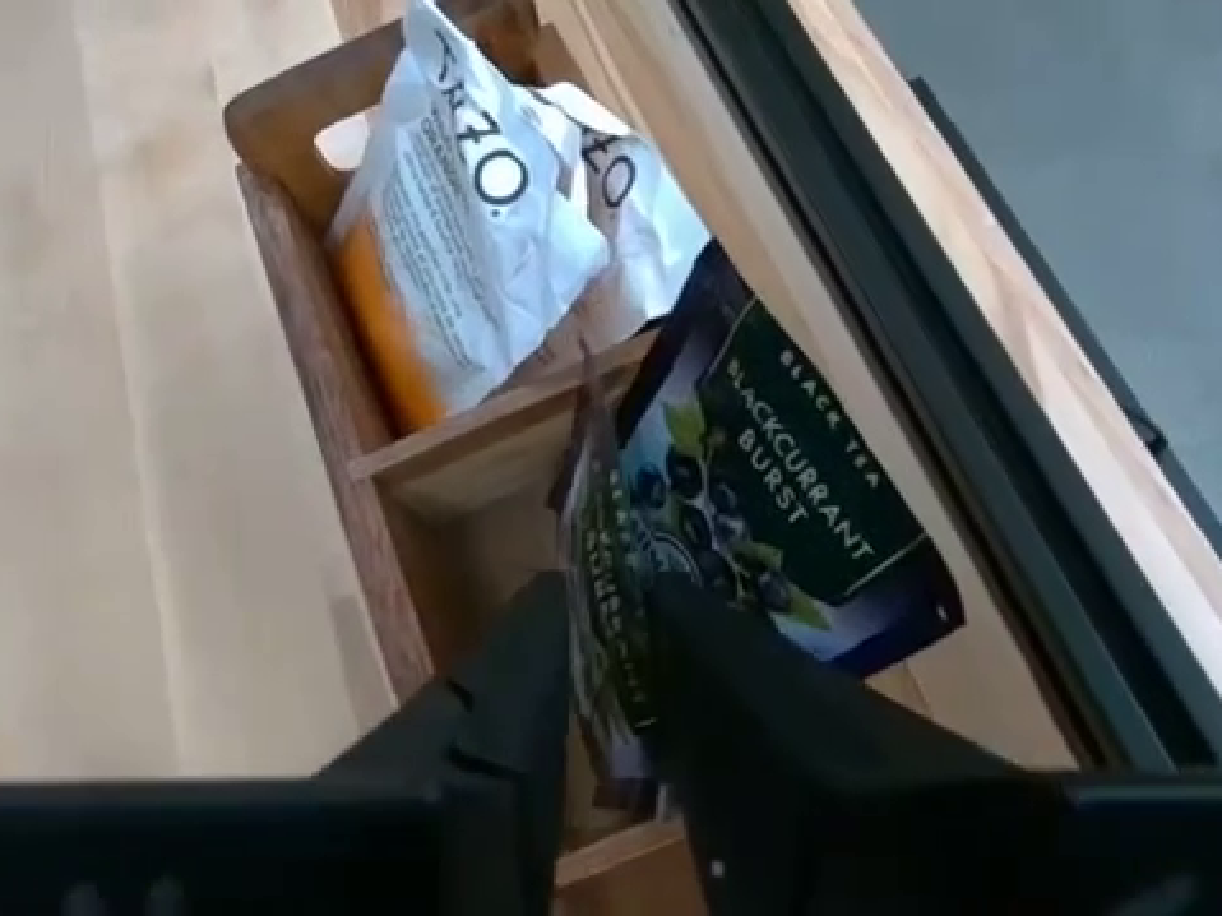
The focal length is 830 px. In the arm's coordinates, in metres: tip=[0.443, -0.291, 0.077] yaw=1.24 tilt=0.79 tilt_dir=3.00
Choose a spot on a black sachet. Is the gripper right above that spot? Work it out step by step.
Black sachet: at (784, 511)
Spot straight below the gripper: (660, 684)
Error right in the image ≈ 0.023 m
Error up in the image ≈ 0.014 m
Image right, in the arm's axes = (cos(yaw), sin(yaw)) = (cos(1.24), sin(1.24)) = (0.325, 0.946)
Image up, in the arm's axes = (-sin(yaw), cos(yaw)) = (-0.946, 0.325)
Move = error right · image right + error up · image up = 0.023 · (0.325, 0.946) + 0.014 · (-0.946, 0.325) = (-0.006, 0.026) m
New position = tip + move = (0.443, -0.291) + (-0.006, 0.026) = (0.437, -0.265) m
Length of the move = √((-0.006)² + 0.026²) = 0.027 m
Lined up (within 0.02 m)? 0.027 ≥ 0.02, so no
